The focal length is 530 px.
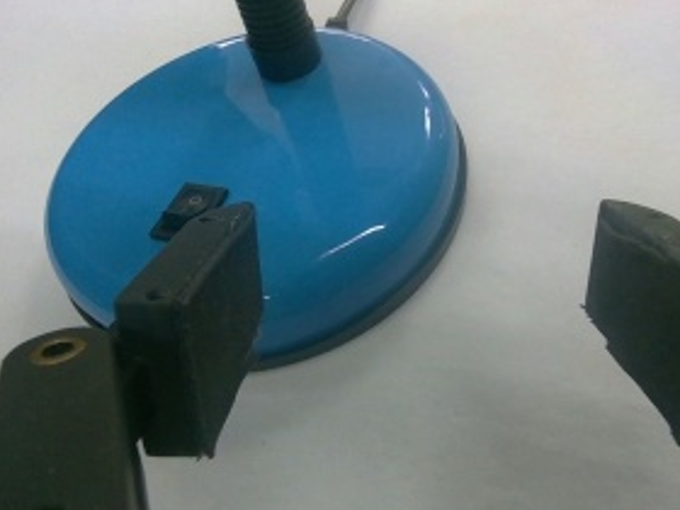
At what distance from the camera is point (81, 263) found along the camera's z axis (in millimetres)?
160

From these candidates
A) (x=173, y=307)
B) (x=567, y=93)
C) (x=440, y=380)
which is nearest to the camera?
(x=173, y=307)

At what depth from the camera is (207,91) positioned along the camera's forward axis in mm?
195

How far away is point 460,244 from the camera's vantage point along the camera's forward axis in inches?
6.46

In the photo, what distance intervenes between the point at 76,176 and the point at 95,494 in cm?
15.5

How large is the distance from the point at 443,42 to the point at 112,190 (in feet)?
0.495

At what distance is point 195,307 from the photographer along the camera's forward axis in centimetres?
7.3

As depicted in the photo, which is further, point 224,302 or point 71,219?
point 71,219

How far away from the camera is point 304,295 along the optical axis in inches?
5.59

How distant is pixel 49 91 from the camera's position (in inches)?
10.48

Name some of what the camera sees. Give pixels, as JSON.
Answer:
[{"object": "small black rocker switch", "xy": [188, 210]}]

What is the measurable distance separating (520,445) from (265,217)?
0.091m

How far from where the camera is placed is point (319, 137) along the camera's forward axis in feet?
0.556

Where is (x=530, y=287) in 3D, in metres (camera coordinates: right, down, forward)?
(0.056, 0.010, 0.150)

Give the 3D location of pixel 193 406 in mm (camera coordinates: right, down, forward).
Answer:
(-19, 20, 72)

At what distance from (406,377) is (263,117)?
98 mm

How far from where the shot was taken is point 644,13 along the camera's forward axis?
21.8cm
